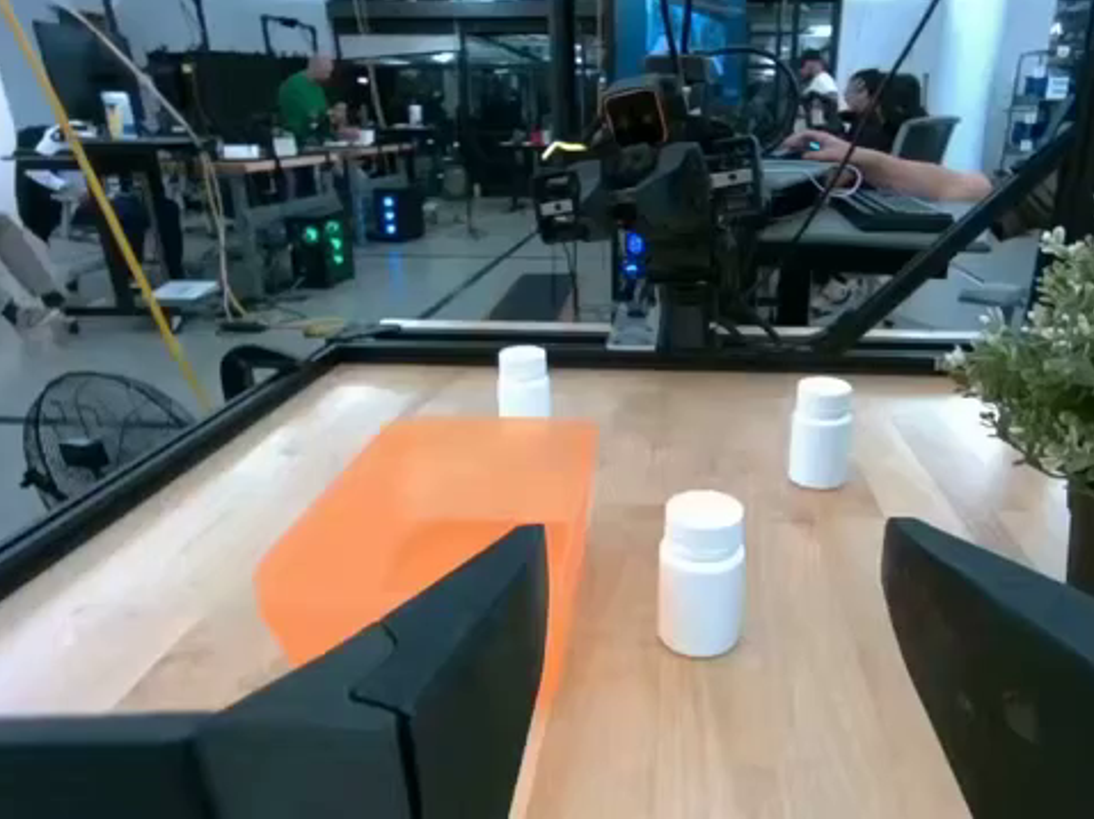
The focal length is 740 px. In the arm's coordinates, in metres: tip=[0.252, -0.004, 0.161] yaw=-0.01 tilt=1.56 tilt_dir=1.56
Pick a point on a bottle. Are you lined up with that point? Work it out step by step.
Bottle: pixel (699, 582)
Going straight down, the gripper lands: below the image
Gap right in the image ≈ 0.016 m
Gap up in the image ≈ 0.189 m
Image right, in the arm's axes = (cos(yaw), sin(yaw)) = (cos(-0.01), sin(-0.01)) = (1.000, -0.010)
Image up, in the arm's axes = (-sin(yaw), cos(yaw)) = (0.010, 1.000)
Move = gap right × image right + gap up × image up = 0.016 × (1.000, -0.010) + 0.189 × (0.010, 1.000) = (0.018, 0.189) m
Goal = tip + move = (0.252, -0.004) + (0.018, 0.189) = (0.270, 0.185) m
Length of the move = √(0.018² + 0.189²) = 0.190 m
Lined up (within 0.02 m)? 0.190 ≥ 0.02, so no
